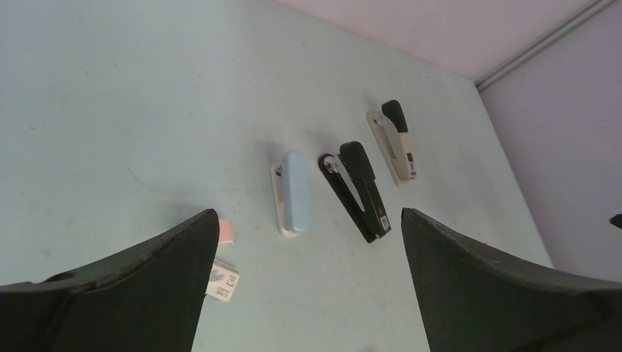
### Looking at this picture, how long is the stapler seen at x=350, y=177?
13.3 cm

